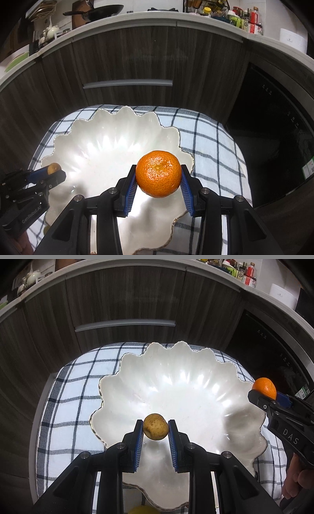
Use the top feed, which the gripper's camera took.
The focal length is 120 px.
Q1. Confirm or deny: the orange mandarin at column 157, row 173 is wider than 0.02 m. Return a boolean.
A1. True

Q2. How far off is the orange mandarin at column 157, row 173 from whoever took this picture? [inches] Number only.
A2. 3.6

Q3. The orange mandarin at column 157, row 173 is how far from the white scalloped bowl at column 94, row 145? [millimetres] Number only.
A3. 215

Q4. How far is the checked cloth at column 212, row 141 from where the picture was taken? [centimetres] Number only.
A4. 26.9

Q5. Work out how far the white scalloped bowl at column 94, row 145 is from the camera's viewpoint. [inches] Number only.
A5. 9.8

